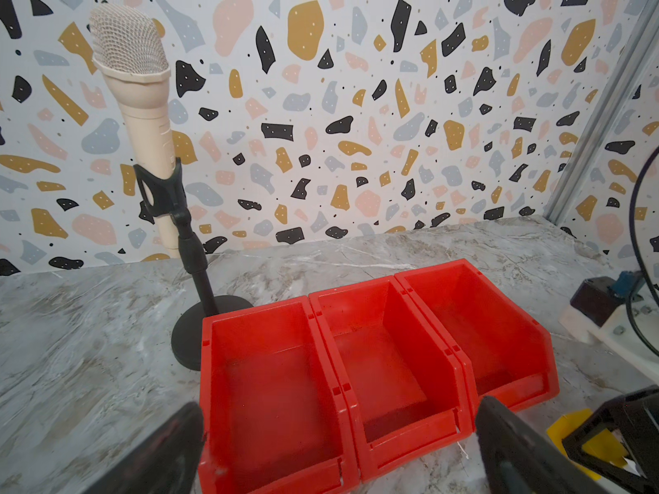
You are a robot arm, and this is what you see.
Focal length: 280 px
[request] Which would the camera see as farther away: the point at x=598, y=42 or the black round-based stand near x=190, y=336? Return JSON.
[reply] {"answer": "point at x=598, y=42"}
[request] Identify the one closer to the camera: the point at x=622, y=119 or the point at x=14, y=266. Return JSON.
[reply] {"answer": "point at x=14, y=266"}
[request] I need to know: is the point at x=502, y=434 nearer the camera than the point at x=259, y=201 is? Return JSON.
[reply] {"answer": true}
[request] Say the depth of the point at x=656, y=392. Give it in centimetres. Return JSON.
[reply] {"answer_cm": 17.9}
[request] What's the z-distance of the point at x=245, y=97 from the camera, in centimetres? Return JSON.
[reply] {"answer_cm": 44.4}
